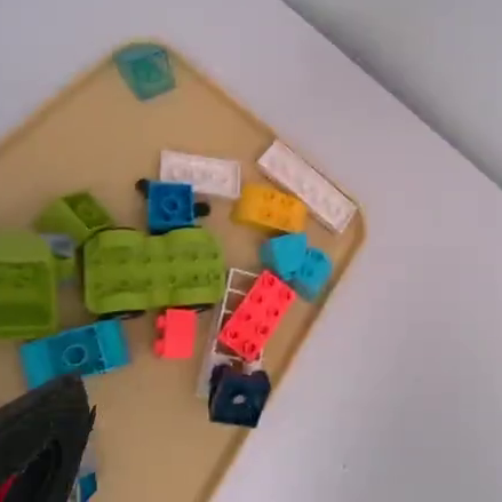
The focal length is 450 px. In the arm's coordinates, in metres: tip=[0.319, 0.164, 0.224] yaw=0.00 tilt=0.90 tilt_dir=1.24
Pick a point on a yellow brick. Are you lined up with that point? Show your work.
Yellow brick: at (263, 205)
Going straight down, the gripper lands at: (172, 405)
Error right in the image: about 0.055 m
Error up in the image: about 0.153 m
Image right, in the arm's axes = (cos(yaw), sin(yaw)) = (cos(0.00), sin(0.00)) = (1.000, 0.000)
Image up, in the arm's axes = (-sin(yaw), cos(yaw)) = (0.000, 1.000)
Move = error right * image right + error up * image up = 0.055 * (1.000, 0.000) + 0.153 * (0.000, 1.000) = (0.055, 0.153) m
New position = tip + move = (0.319, 0.164) + (0.055, 0.153) = (0.374, 0.317) m
Length of the move = sqrt(0.055^2 + 0.153^2) = 0.163 m
Lined up (within 0.02 m)? 0.163 >= 0.02, so no
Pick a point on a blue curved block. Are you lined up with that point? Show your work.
Blue curved block: at (87, 350)
Going straight down, the gripper lands at: (172, 405)
Error right in the image: about -0.060 m
Error up in the image: about 0.032 m
Image right, in the arm's axes = (cos(yaw), sin(yaw)) = (cos(0.00), sin(0.00)) = (1.000, 0.000)
Image up, in the arm's axes = (-sin(yaw), cos(yaw)) = (0.000, 1.000)
Move = error right * image right + error up * image up = -0.060 * (1.000, 0.000) + 0.032 * (0.000, 1.000) = (-0.060, 0.032) m
New position = tip + move = (0.319, 0.164) + (-0.060, 0.032) = (0.259, 0.196) m
Length of the move = sqrt((-0.060)^2 + 0.032^2) = 0.068 m
Lined up (within 0.02 m)? 0.068 >= 0.02, so no
